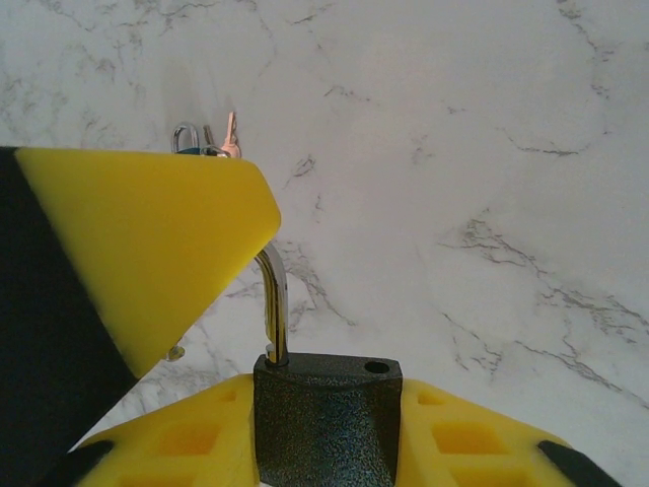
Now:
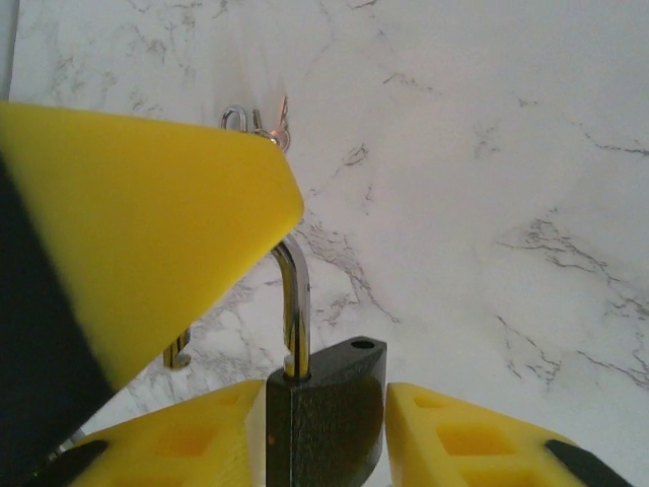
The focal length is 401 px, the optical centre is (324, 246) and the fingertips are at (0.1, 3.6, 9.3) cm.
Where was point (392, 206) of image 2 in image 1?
[341, 214]
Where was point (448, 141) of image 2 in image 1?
[388, 149]
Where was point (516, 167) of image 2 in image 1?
[450, 172]
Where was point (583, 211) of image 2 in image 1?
[512, 210]
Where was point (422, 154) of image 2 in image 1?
[365, 163]
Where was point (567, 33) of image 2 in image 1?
[486, 44]
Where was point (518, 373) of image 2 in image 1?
[465, 366]
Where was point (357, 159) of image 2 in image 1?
[305, 170]
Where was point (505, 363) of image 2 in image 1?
[453, 357]
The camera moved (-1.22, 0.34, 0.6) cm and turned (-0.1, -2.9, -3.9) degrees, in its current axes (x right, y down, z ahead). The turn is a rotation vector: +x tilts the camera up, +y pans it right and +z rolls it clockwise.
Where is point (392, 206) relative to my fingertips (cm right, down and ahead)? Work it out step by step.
Same point in image 1: (341, 214)
Lens distortion: small
With the camera's turn undone = (341, 214) rotated by (0.1, 2.9, 3.9) degrees = (364, 215)
Parallax in x = 364 - 392 = -28 px
Pixels from centre = 364 - 324 = 40 px
Depth = (focal length * move right - pixels from centre * move ahead) / parallax = (401 * (-1.22) - 40 * 0.6) / (-28) = (-489.22 - 24) / (-28) = -513.22 / (-28) = 18.3 cm
Right of the camera = (x - centre x) * depth / focal length = (392 - 324) * 18.3 / 401 = 3.1 cm
Down from the camera = (y - centre y) * depth / focal length = (206 - 246) * 18.3 / 401 = -1.8 cm
Offset = (right, down, depth) - fingertips = (3.1, -1.8, 18.3) - (0.1, 3.6, 9.3) = (3.0, -5.4, 9.0) cm
Would the fingertips close on that exact spot? no
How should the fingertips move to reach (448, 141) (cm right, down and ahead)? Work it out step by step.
Same point in image 1: (388, 149)
Lens distortion: small
With the camera's turn undone = (388, 149) rotated by (0.1, 2.9, 3.9) degrees = (416, 153)
Parallax in x = 416 - 448 = -32 px
Pixels from centre = 416 - 324 = 92 px
Depth = (focal length * move right - pixels from centre * move ahead) / parallax = (401 * (-1.22) - 92 * 0.6) / (-32) = (-489.22 - 55.2) / (-32) = -544.42 / (-32) = 17.0 cm
Right of the camera = (x - centre x) * depth / focal length = (448 - 324) * 17.0 / 401 = 5.3 cm
Down from the camera = (y - centre y) * depth / focal length = (141 - 246) * 17.0 / 401 = -4.5 cm
Offset = (right, down, depth) - fingertips = (5.3, -4.5, 17.0) - (0.1, 3.6, 9.3) = (5.2, -8.1, 7.7) cm
Would the fingertips close on that exact spot? no
